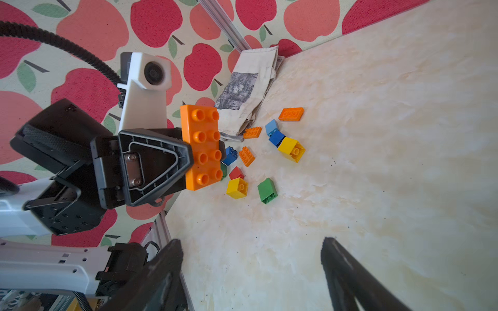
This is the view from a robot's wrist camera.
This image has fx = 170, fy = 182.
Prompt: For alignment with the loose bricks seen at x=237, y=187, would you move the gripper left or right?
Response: Left

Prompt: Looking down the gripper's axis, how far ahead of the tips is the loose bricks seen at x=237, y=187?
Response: 25.8 centimeters

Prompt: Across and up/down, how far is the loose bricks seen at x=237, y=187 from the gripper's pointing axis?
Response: Left: 3.1 centimeters, then down: 16.2 centimeters

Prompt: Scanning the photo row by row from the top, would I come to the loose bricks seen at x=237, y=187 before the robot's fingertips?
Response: Yes

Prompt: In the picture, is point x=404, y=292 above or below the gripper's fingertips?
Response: Below

